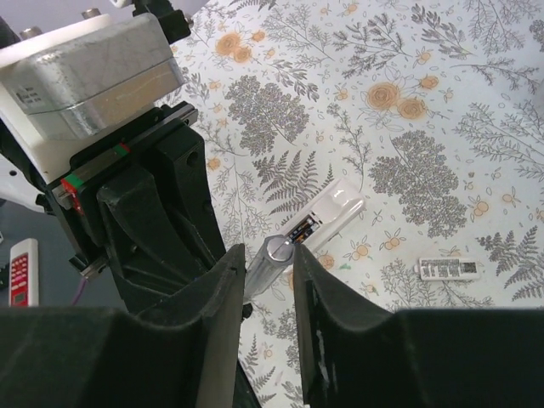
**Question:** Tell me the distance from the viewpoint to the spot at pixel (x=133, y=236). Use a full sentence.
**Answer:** The range from the camera to the spot at pixel (x=133, y=236) is 14.9 centimeters.

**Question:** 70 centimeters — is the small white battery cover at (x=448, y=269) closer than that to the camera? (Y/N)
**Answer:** Y.

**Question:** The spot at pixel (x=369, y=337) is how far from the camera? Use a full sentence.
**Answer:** From where the picture was taken, the spot at pixel (x=369, y=337) is about 4.3 centimeters away.

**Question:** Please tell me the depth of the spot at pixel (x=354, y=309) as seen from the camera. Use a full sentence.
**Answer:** The range from the camera to the spot at pixel (x=354, y=309) is 7.6 centimeters.

